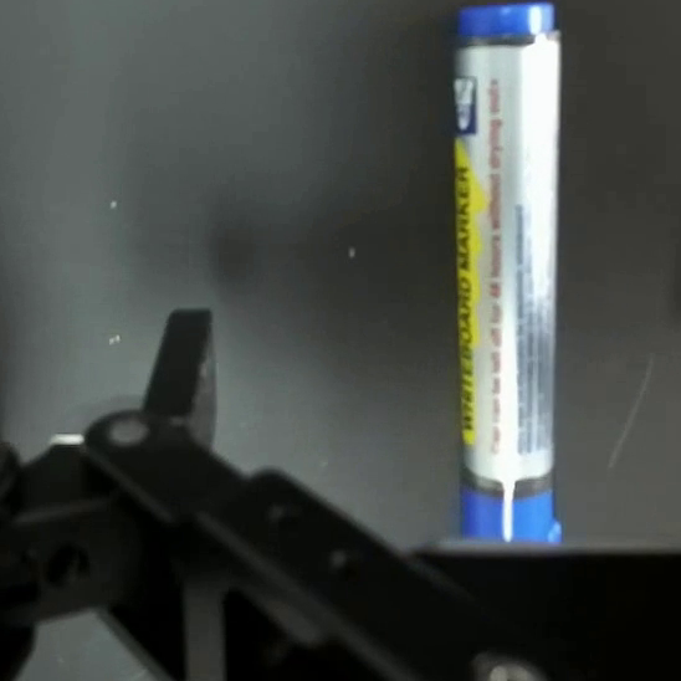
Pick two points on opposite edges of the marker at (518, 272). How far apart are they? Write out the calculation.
Physical span: about 1.8 cm
Opposite edges: (458, 272), (557, 272)
Span in the image = 557 - 458 = 99 px
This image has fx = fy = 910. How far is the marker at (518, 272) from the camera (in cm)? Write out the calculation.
Distance from the camera = focal length * physical span / span in the image = 910 * 1.8 / 99 = 16.5 cm
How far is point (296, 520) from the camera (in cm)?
9.1
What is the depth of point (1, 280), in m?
0.19
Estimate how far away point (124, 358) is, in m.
0.20
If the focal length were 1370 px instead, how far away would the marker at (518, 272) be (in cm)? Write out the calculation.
Distance from the camera = focal length * physical span / span in the image = 1370 * 1.8 / 99 = 24.9 cm
